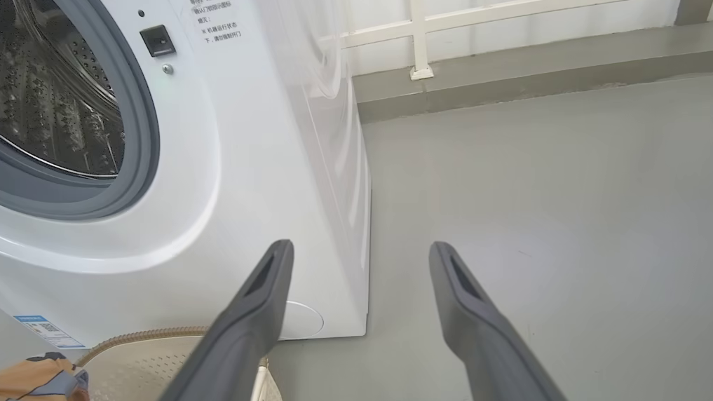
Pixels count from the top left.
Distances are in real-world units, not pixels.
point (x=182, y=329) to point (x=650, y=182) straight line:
82 cm
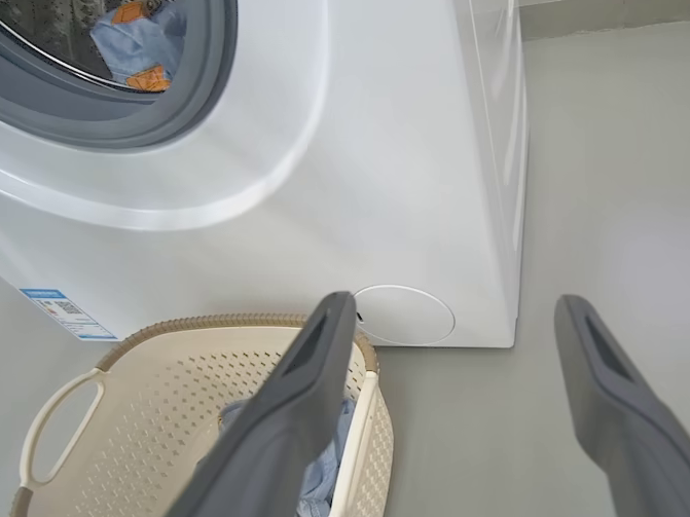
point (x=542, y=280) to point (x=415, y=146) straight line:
30 cm
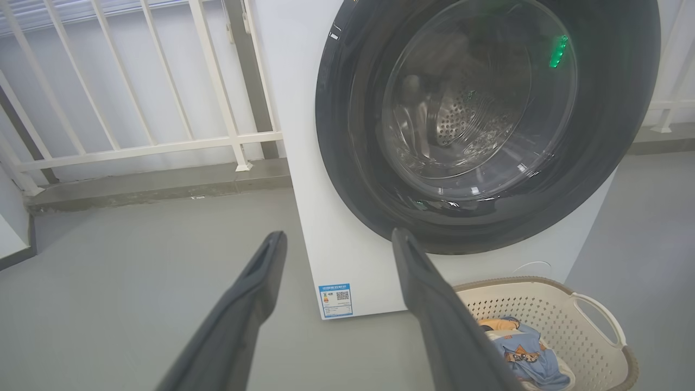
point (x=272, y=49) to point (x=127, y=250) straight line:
88 cm
